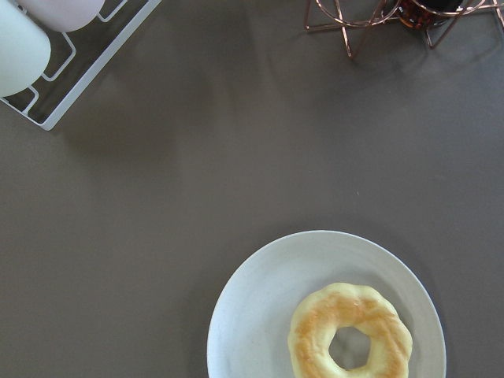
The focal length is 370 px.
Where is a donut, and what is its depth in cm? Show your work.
Pixel: (342, 305)
Opposite edges: (290, 330), (407, 330)
Apparent size = 407 - 290 = 117 px
True size: about 9.3 cm
Depth = focal length * true size / apparent size = 370 * 9.3 / 117 = 29.4 cm
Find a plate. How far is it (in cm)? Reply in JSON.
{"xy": [260, 298], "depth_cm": 31.8}
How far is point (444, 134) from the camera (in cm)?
35.8
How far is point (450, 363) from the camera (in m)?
0.312
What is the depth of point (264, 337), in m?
0.313
